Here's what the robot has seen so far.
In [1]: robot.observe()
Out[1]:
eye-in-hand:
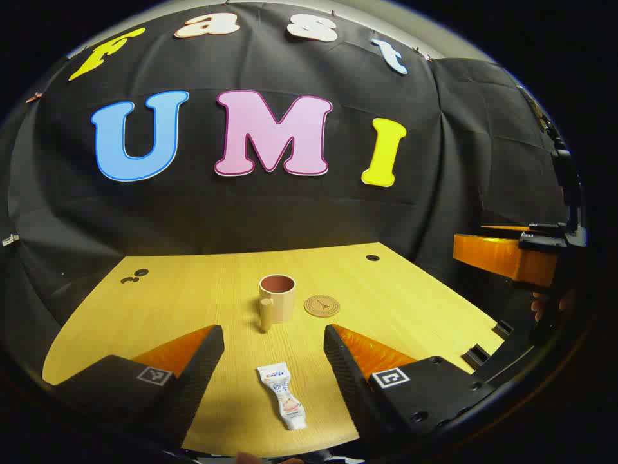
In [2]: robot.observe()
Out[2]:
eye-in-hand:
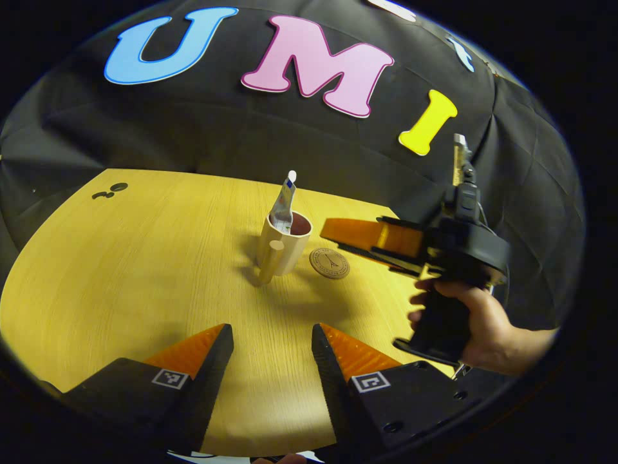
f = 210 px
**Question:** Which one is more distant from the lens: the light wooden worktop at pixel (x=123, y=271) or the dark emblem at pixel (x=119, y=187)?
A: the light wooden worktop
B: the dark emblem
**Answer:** B

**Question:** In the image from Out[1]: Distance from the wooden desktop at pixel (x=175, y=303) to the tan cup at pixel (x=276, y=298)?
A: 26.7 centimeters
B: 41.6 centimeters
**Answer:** A

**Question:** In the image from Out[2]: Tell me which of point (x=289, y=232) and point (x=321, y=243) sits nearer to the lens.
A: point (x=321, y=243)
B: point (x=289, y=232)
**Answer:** B

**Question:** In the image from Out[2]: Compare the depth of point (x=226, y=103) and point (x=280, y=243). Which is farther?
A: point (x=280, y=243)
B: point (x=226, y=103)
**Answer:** B

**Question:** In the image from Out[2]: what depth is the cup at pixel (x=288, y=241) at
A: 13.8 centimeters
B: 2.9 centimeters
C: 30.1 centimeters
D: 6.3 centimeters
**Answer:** C

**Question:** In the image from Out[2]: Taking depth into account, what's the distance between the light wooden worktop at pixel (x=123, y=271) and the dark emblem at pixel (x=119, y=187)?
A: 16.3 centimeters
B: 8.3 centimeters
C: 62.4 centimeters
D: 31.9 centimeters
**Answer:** D

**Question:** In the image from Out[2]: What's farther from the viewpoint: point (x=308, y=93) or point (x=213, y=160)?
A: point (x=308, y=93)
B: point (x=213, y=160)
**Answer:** B

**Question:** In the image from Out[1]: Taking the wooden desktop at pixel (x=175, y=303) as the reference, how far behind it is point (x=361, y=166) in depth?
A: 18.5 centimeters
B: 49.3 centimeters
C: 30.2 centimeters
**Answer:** C

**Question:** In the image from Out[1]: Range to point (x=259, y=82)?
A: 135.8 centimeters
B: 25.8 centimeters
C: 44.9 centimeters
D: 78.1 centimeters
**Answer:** C

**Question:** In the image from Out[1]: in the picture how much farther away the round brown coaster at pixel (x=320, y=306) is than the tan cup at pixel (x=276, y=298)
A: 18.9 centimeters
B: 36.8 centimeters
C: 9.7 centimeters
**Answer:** C

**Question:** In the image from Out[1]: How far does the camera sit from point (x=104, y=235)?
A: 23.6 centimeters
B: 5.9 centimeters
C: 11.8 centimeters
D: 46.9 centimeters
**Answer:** D

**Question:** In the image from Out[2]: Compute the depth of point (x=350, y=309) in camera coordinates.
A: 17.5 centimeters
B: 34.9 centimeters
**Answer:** B

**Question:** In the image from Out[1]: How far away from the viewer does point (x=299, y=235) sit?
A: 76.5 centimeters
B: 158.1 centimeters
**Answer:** A

